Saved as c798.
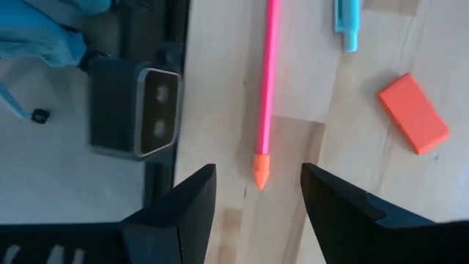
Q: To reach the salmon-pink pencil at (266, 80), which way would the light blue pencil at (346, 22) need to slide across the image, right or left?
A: left
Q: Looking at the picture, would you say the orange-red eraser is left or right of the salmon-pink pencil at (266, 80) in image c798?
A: right
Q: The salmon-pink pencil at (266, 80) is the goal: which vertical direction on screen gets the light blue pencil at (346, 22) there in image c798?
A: down
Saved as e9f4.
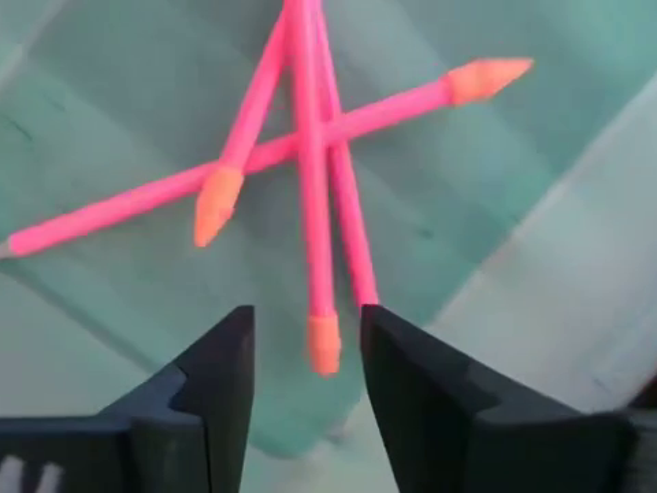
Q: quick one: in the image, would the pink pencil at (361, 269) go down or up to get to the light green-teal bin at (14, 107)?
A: up
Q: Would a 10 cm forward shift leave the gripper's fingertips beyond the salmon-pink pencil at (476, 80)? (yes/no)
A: yes
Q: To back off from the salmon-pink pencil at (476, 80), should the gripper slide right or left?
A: left
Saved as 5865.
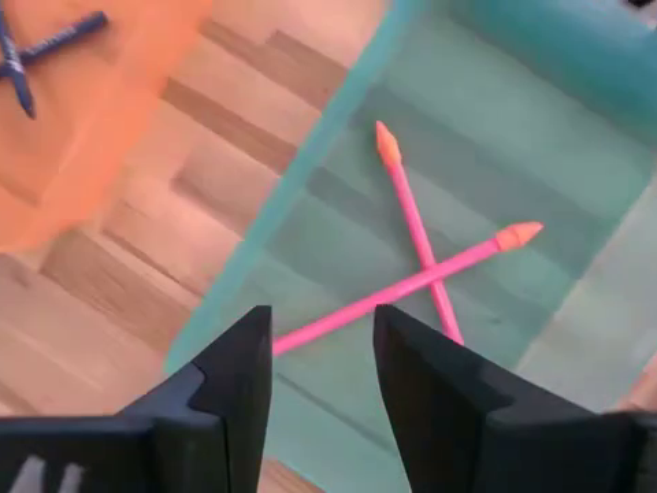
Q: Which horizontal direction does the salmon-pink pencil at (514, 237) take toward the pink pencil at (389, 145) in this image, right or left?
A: left
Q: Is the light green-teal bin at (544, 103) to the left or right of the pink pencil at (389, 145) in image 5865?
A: right
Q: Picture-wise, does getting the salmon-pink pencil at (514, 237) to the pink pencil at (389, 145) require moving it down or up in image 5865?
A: up
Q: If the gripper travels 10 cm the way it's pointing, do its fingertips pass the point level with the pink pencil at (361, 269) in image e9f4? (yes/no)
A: yes
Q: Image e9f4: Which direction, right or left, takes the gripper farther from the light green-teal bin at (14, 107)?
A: right
